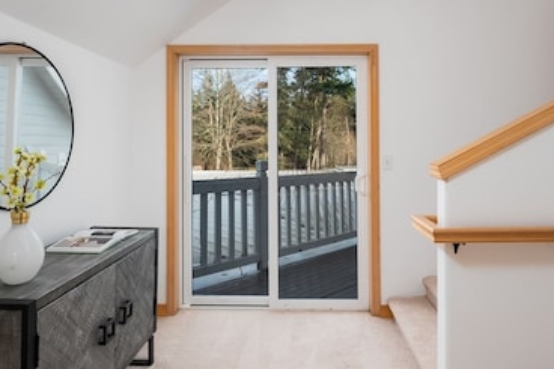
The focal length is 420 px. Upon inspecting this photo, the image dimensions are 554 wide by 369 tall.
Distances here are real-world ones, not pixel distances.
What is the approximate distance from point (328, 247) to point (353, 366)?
40.4 inches

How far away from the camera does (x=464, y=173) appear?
5.62 feet

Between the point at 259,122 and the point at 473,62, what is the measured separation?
165cm

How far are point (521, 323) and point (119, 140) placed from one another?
2.69 meters

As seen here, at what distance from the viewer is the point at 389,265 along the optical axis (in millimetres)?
3132

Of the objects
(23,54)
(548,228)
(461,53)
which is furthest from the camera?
(461,53)

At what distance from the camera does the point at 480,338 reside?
1.79 meters

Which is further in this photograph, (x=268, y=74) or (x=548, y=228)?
(x=268, y=74)

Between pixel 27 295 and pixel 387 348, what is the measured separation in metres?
2.02

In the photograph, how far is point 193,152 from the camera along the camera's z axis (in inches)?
131

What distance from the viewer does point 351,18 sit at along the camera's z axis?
2977mm

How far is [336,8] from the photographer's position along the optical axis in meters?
2.98

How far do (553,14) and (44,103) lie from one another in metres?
3.36

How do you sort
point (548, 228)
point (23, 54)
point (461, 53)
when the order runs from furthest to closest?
point (461, 53) → point (23, 54) → point (548, 228)

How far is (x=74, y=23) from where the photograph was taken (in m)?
2.22

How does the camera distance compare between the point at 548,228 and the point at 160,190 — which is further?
the point at 160,190

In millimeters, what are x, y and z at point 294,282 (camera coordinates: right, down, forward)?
(141, 741, 3364)

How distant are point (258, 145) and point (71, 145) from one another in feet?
4.33

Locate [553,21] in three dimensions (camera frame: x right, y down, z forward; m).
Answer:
(2.01, -1.18, 2.86)

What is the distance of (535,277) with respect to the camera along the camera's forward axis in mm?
1748

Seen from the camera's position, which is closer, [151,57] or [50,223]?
[50,223]

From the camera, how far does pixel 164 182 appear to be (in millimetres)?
3210

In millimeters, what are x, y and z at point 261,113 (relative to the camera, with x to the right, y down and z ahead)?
(-119, -561, 3234)
